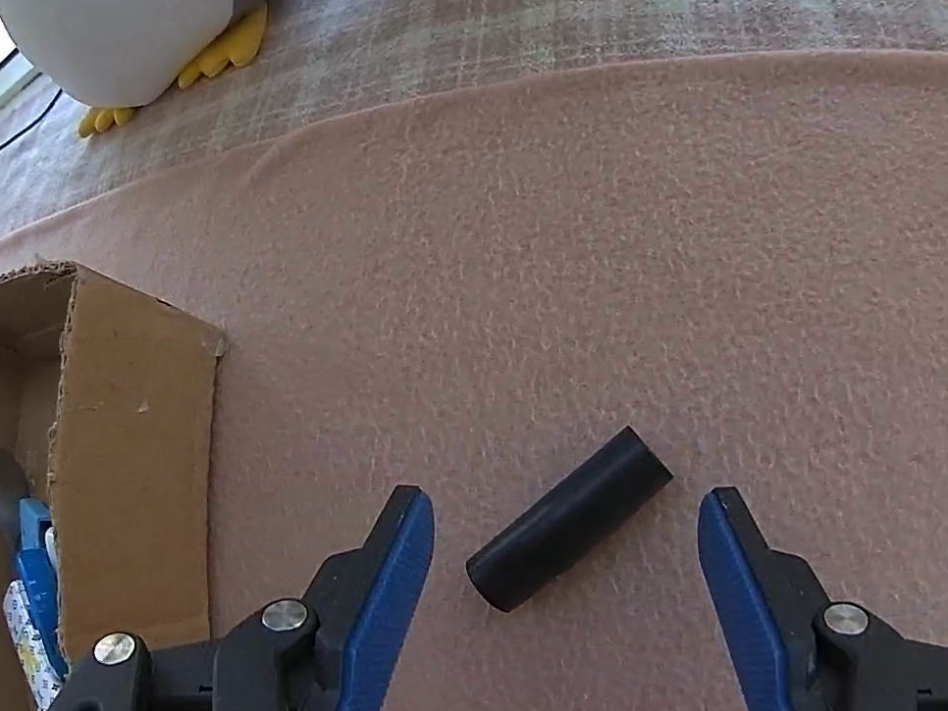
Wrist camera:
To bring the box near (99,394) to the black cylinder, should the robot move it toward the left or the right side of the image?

right

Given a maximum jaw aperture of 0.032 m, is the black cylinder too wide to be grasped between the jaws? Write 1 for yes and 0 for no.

0

